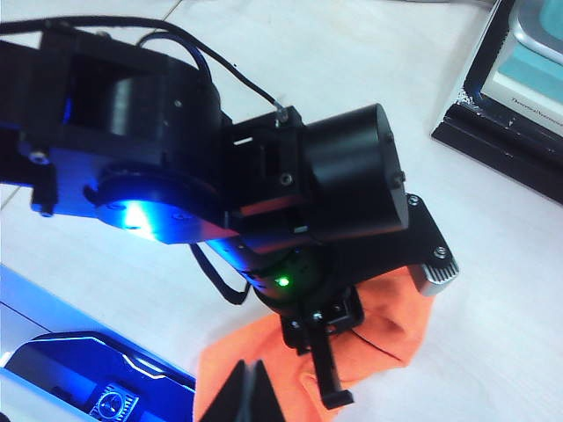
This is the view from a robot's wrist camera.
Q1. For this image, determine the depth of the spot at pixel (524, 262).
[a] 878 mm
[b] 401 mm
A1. b

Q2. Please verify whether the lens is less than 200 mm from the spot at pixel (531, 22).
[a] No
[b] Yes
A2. a

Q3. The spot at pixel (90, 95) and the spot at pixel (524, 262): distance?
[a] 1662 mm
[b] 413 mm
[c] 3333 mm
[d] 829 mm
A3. b

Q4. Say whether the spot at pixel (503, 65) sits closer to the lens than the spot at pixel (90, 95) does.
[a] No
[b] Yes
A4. a

